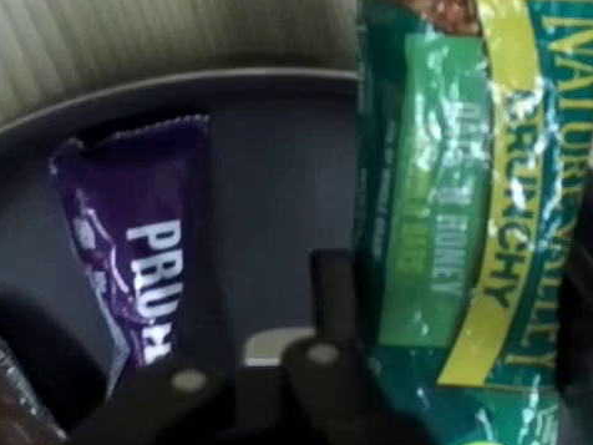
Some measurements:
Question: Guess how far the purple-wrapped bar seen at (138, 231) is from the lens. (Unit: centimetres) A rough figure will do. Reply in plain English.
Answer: The distance between the lens and the purple-wrapped bar seen at (138, 231) is 25 centimetres.

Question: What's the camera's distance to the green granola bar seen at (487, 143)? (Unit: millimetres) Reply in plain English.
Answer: The depth of the green granola bar seen at (487, 143) is 143 millimetres.

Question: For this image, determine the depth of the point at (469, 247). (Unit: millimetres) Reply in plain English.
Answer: From the lens, the point at (469, 247) is about 149 millimetres away.

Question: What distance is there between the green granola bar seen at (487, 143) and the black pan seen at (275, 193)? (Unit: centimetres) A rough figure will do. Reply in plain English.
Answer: Going straight from the green granola bar seen at (487, 143) to the black pan seen at (275, 193) covers 14 centimetres.

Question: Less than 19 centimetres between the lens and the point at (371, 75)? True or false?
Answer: true

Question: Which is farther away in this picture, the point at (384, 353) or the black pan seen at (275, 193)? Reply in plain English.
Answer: Between the point at (384, 353) and the black pan seen at (275, 193), the greater distance from the camera belongs to the black pan seen at (275, 193).

